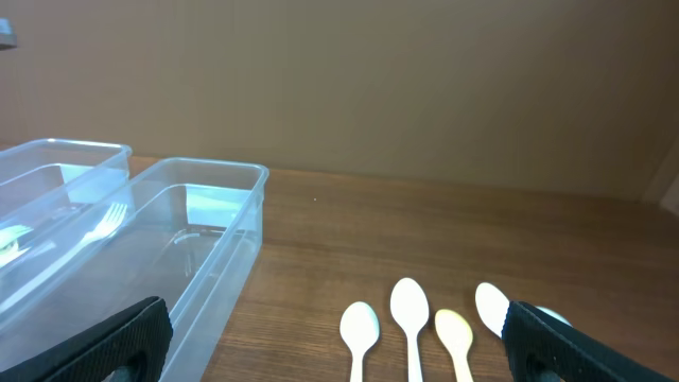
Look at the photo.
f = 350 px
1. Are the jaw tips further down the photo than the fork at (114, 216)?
yep
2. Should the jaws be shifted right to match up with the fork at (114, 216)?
nope
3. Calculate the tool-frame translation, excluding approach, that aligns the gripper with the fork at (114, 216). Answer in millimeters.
223 to the left, 95 down
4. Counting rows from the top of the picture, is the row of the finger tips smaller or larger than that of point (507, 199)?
larger
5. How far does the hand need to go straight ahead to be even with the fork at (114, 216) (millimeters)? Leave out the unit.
225
